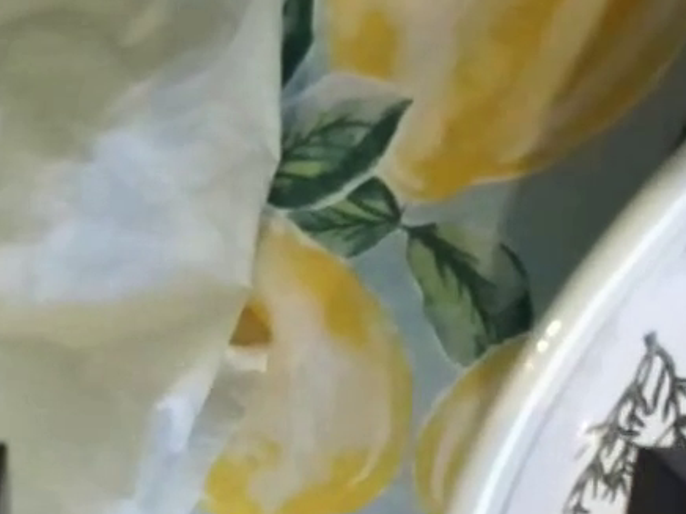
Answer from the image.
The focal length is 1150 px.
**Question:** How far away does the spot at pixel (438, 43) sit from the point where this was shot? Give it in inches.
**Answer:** about 9.5 in

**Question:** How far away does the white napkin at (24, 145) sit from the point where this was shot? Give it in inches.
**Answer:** about 8.4 in

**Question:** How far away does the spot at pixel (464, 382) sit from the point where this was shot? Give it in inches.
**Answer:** about 10.8 in

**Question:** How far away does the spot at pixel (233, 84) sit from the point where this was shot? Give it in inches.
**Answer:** about 8.5 in

